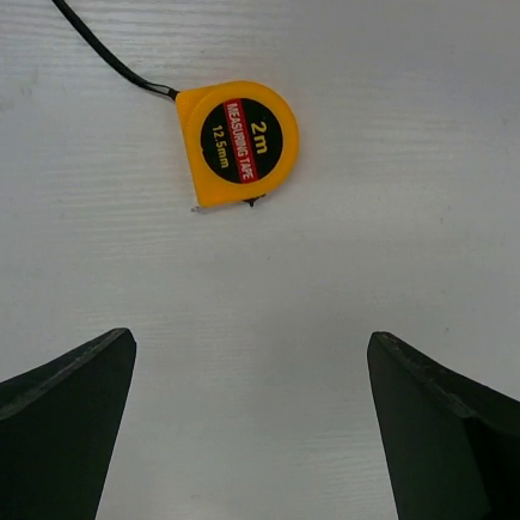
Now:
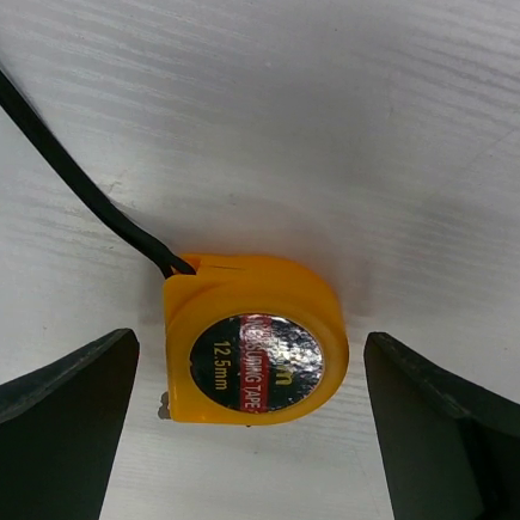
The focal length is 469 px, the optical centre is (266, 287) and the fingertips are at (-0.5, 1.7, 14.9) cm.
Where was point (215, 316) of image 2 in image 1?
[210, 108]
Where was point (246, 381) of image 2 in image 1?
[239, 156]
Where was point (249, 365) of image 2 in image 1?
[237, 141]
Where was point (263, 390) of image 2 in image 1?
[251, 161]
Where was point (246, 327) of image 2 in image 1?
[228, 110]
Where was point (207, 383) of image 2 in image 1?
[215, 163]
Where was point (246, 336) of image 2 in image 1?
[230, 118]
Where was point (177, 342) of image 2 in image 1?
[191, 137]
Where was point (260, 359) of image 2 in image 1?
[242, 135]
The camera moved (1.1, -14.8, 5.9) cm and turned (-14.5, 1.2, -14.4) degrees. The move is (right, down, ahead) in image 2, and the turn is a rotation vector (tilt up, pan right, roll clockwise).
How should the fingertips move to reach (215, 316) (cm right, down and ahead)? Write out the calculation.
Match in image 1: (210, 108)
Lens distortion: small
With the camera's turn undone = (210, 108) rotated by (14.5, -1.2, 14.4) degrees = (261, -57)
Parallax in y = -57 - 316 = -373 px
Pixels from centre = -57 - 287 = -344 px
Depth = (focal length * move down - pixels from centre * move ahead) / parallax = (469 * (-14.8) - (-344) * 5.9) / (-373) = (-6941.2 - (-2029.6)) / (-373) = -4911.6 / (-373) = 13.2 cm
Right of the camera = (x - centre x) * depth / focal length = (215 - 266) * 13.2 / 469 = -1.4 cm
Down from the camera = (y - centre y) * depth / focal length = (316 - 287) * 13.2 / 469 = 0.8 cm
Offset = (right, down, depth) - fingertips = (-1.4, 0.8, 13.2) - (-0.5, 1.7, 14.9) = (-0.9, -0.9, -1.7) cm
Would the fingertips close on that exact spot? no
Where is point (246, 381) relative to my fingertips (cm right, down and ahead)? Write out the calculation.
Match in image 1: (239, 156)
Lens distortion: small
With the camera's turn undone = (239, 156) rotated by (14.5, -1.2, 14.4) degrees = (279, 12)
Parallax in y = 12 - 381 = -369 px
Pixels from centre = 12 - 287 = -275 px
Depth = (focal length * move down - pixels from centre * move ahead) / parallax = (469 * (-14.8) - (-275) * 5.9) / (-369) = (-6941.2 - (-1622.5)) / (-369) = -5318.7 / (-369) = 14.4 cm
Right of the camera = (x - centre x) * depth / focal length = (246 - 266) * 14.4 / 469 = -0.6 cm
Down from the camera = (y - centre y) * depth / focal length = (381 - 287) * 14.4 / 469 = 2.9 cm
Offset = (right, down, depth) - fingertips = (-0.6, 2.9, 14.4) - (-0.5, 1.7, 14.9) = (-0.1, 1.2, -0.5) cm
Would the fingertips close on that exact spot? yes
